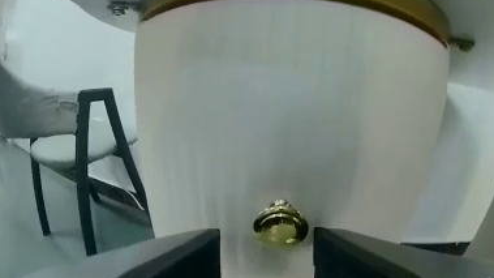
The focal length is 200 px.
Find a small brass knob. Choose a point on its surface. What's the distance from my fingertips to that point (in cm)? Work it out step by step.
Where the fingertips would meet: pixel (282, 223), depth: about 11.0 cm
Small brass knob: pixel (279, 226), depth: about 7.9 cm
Forward = object depth - fingertip depth = 7.9 - 11.0 = -3.1 cm
Right of the fingertips: about -0.3 cm
Down from the fingertips: about -1.4 cm
Distance = sqrt(forward^2 + right^2 + down^2) = sqrt((-3.1)^2 + (-0.3)^2 + (-1.4)^2) = 3.4 cm
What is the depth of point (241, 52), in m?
0.08
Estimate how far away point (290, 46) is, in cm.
7.5
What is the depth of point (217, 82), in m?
0.08
